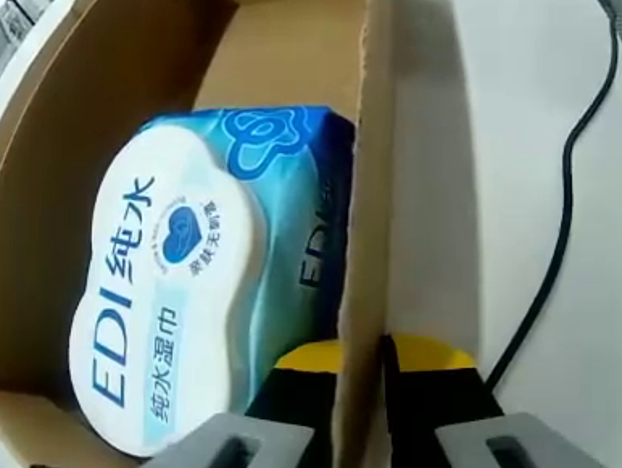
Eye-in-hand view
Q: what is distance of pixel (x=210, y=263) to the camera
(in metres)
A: 0.08 metres.
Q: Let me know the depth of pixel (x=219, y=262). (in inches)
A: 3 inches.
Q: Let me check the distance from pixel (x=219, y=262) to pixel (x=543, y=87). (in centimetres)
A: 16 centimetres.
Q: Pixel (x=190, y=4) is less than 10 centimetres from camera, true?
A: No.
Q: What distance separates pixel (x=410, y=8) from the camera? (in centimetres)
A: 17 centimetres.
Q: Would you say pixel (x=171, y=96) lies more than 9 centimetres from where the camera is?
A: Yes.
